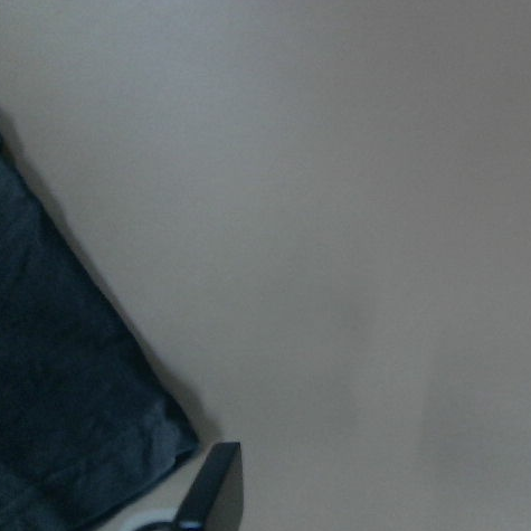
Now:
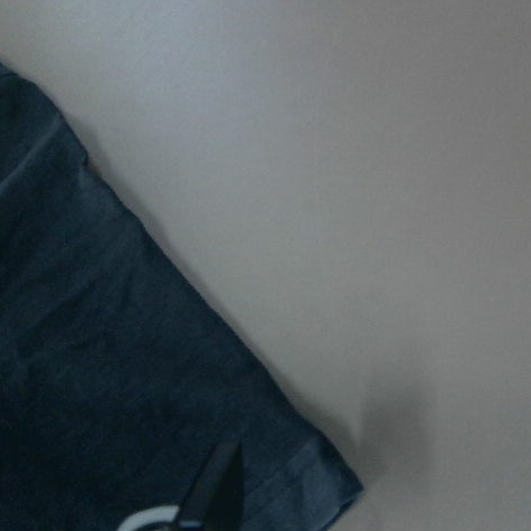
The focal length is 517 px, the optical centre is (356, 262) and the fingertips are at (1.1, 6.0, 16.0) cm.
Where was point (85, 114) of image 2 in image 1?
[5, 103]
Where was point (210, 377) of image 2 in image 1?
[85, 343]
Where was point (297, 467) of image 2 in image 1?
[149, 423]
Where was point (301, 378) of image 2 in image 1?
[165, 349]
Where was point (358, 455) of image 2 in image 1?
[202, 415]
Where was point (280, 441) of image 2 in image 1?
[136, 400]
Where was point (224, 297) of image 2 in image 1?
[109, 276]
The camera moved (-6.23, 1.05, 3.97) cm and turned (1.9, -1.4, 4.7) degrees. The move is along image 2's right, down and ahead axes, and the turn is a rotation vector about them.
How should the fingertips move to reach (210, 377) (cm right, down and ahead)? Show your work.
Match in image 1: (85, 343)
Lens distortion: small
Corrected for the turn = (85, 343) rotated by (-1.9, 1.4, -4.7) degrees = (107, 381)
Parallax in x = 107 - 210 = -103 px
Pixels from centre = 107 - 356 = -249 px
Depth = (focal length · move right - pixels from centre · move ahead) / parallax = (517 · (-6.23) - (-249) · 3.97) / (-103) = (-3220.91 - (-988.53)) / (-103) = -2232.38 / (-103) = 21.7 cm
Right of the camera = (x - centre x) · depth / focal length = (210 - 356) · 21.7 / 517 = -6.1 cm
Down from the camera = (y - centre y) · depth / focal length = (377 - 262) · 21.7 / 517 = 4.8 cm
From the fingertips = (right, down, depth) - fingertips = (-6.1, 4.8, 21.7) - (1.1, 6.0, 16.0) = (-7.2, -1.2, 5.7) cm
Between the fingers? no
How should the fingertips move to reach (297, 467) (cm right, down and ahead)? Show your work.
Match in image 1: (149, 423)
Lens distortion: small
Corrected for the turn = (149, 423) rotated by (-1.9, 1.4, -4.7) degrees = (176, 456)
Parallax in x = 176 - 297 = -121 px
Pixels from centre = 176 - 356 = -180 px
Depth = (focal length · move right - pixels from centre · move ahead) / parallax = (517 · (-6.23) - (-180) · 3.97) / (-121) = (-3220.91 - (-714.6)) / (-121) = -2506.31 / (-121) = 20.7 cm
Right of the camera = (x - centre x) · depth / focal length = (297 - 356) · 20.7 / 517 = -2.4 cm
Down from the camera = (y - centre y) · depth / focal length = (467 - 262) · 20.7 / 517 = 8.2 cm
From the fingertips = (right, down, depth) - fingertips = (-2.4, 8.2, 20.7) - (1.1, 6.0, 16.0) = (-3.5, 2.2, 4.7) cm
Between the fingers? no
